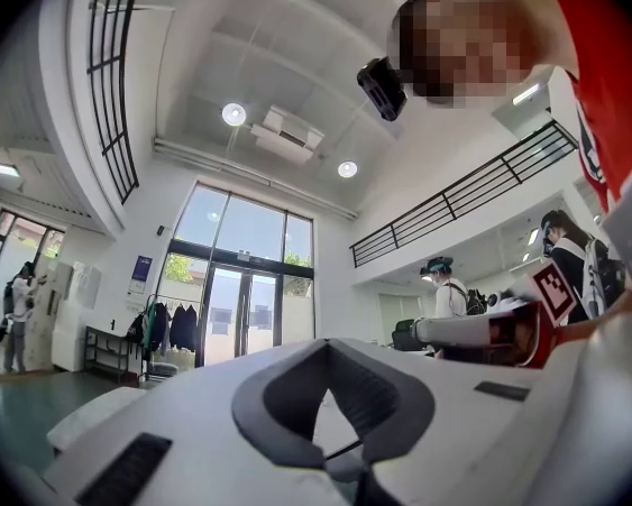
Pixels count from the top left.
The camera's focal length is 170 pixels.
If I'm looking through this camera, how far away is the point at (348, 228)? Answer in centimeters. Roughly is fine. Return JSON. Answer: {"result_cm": 602}
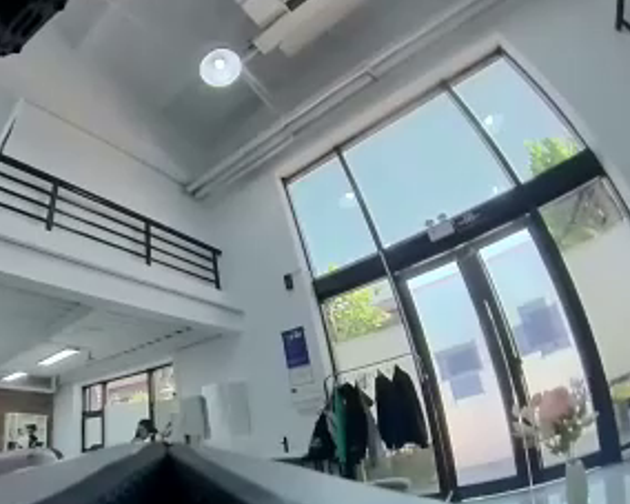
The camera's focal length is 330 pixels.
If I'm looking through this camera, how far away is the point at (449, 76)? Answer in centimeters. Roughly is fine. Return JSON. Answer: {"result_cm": 455}
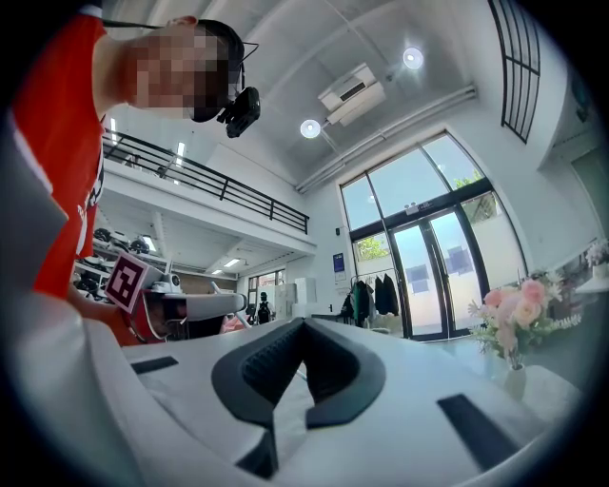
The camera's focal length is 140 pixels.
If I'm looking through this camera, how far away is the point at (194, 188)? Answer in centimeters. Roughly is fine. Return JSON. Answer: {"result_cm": 267}
